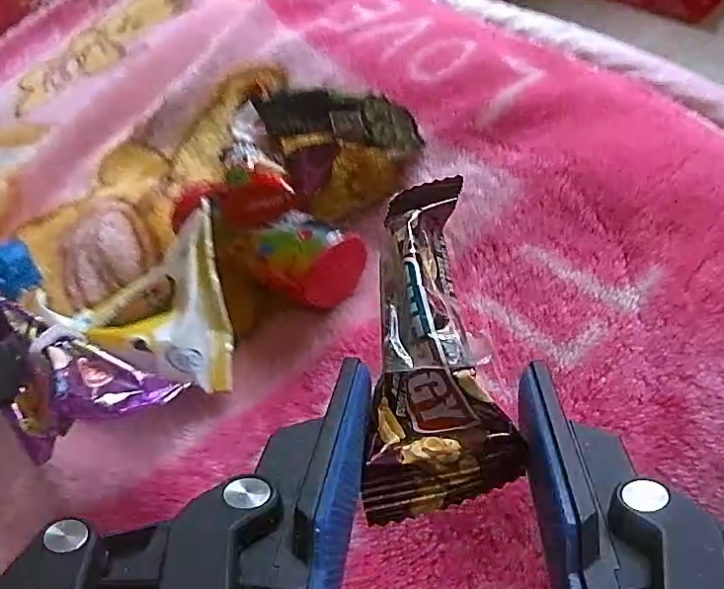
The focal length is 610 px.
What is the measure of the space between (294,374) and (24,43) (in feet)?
2.292

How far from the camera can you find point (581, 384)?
0.181 meters

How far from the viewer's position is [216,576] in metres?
0.068

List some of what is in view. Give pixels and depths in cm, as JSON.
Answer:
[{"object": "brown chocolate bar wrapper", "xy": [429, 363], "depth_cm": 11.6}, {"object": "dark wrapper", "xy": [340, 126], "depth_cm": 24.8}, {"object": "blanket", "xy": [648, 323], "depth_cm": 18.6}, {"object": "red cup-shaped packet", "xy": [300, 264], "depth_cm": 21.9}]

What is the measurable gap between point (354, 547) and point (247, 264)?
11.5 centimetres

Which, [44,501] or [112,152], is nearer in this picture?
[44,501]

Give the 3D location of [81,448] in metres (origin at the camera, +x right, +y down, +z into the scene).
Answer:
(-0.112, 0.062, 0.217)

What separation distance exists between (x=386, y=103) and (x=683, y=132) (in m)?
0.129

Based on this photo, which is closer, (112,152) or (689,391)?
(689,391)

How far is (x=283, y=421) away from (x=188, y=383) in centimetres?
4.1

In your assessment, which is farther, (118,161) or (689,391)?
(118,161)

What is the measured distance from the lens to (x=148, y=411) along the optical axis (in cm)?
22.6

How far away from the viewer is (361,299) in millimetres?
230

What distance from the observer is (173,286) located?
9.29 inches

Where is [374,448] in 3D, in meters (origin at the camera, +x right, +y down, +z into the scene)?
(0.002, 0.029, 0.111)

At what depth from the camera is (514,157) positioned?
25.0 cm

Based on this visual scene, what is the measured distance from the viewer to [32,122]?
0.462 m

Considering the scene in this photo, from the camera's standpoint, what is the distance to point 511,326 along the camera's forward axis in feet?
0.669
